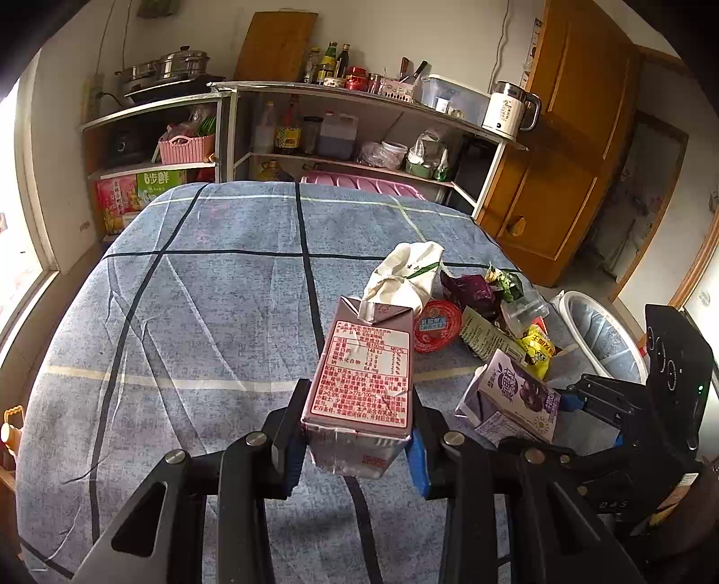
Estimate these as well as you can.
1. Tell me how far it is between the spot at pixel (530, 330) and the spot at pixel (382, 278). (in inches) Roughly is fine. Return JSON.
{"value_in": 7}
2. Determine whether the spot at pixel (431, 374) or the spot at pixel (467, 199) is closer to the camera. Return JSON.
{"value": "spot at pixel (431, 374)"}
3. Of the spot at pixel (426, 360) and the spot at pixel (592, 304), which one is farther from the camera? Return JSON.
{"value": "spot at pixel (592, 304)"}
4. From the spot at pixel (431, 374), how far is the spot at pixel (467, 199), in inches? Roughly is fine. Return JSON.
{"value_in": 45}
5. The spot at pixel (533, 318) and the spot at pixel (382, 278): which one is nearer to the camera? Return JSON.
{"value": "spot at pixel (382, 278)"}
6. How far does the spot at pixel (530, 330) lie from the point of view of this shot, in inches? Roughly is fine. Return JSON.
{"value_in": 9}
